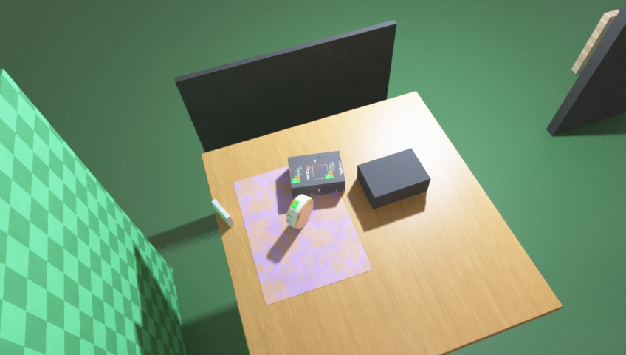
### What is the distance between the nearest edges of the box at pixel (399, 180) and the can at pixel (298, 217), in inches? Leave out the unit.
5.7

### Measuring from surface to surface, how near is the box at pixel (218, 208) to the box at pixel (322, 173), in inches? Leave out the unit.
6.7

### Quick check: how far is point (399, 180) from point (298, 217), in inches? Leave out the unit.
11.0

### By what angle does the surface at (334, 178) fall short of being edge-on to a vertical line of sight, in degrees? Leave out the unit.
89

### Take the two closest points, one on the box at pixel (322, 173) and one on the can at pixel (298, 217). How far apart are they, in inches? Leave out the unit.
1.0

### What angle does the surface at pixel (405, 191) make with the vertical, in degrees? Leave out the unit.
0

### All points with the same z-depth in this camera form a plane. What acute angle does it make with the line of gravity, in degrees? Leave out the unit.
56

